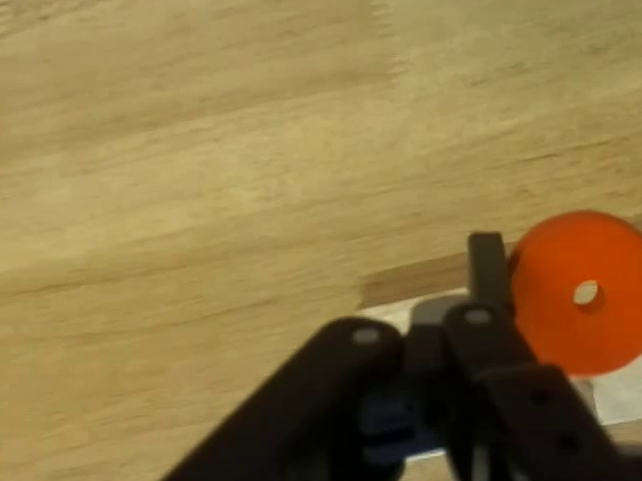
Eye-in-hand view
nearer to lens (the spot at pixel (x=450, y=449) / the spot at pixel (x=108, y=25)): the spot at pixel (x=450, y=449)
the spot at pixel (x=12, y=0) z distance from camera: 27.3 cm
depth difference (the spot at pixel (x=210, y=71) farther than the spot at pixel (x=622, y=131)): 3.4 cm
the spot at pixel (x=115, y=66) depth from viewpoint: 26.8 cm
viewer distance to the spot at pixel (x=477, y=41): 23.2 cm
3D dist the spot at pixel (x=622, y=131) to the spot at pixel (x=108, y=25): 17.5 cm
